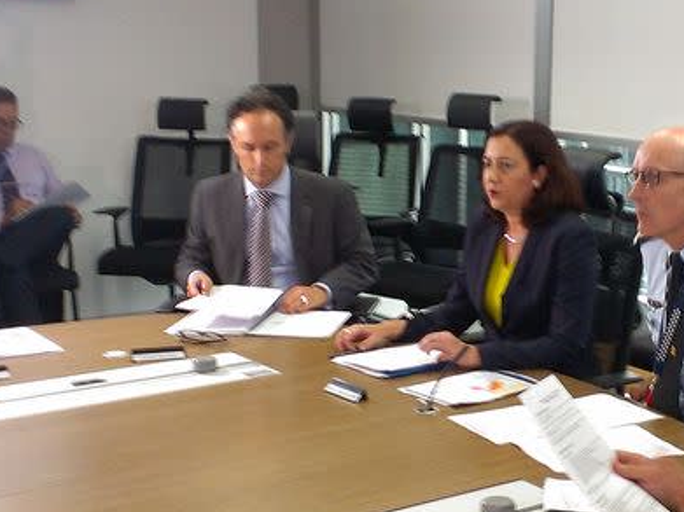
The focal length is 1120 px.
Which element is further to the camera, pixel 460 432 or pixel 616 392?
pixel 616 392

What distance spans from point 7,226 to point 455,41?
7.82 feet

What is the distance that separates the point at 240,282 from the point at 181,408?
1290 millimetres

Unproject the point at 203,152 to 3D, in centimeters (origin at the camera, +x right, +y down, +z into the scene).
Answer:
(-73, -56, 622)

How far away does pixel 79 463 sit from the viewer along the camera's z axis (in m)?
2.18

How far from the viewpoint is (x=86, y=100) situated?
6.36m

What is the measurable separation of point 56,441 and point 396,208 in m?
3.81

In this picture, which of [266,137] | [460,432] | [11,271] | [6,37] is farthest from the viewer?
[6,37]

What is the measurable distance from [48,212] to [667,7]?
9.35 feet

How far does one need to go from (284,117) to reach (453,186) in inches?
80.7

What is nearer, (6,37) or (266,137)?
(266,137)

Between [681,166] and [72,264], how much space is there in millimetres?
4266

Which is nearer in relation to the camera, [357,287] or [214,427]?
[214,427]

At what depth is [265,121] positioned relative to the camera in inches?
145

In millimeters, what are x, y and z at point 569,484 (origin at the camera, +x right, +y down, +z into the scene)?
(404, 409, 1958)

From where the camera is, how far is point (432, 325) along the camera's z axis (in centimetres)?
326

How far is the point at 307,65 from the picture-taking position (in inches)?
275

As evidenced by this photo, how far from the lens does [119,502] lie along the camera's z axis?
1984mm

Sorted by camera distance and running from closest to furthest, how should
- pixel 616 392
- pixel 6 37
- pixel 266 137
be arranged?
pixel 616 392, pixel 266 137, pixel 6 37

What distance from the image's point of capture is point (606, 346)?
135 inches

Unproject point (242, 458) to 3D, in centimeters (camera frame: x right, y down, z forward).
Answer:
(-19, 39, 218)

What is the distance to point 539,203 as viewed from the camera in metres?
3.12

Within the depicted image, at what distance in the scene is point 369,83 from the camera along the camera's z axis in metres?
6.55
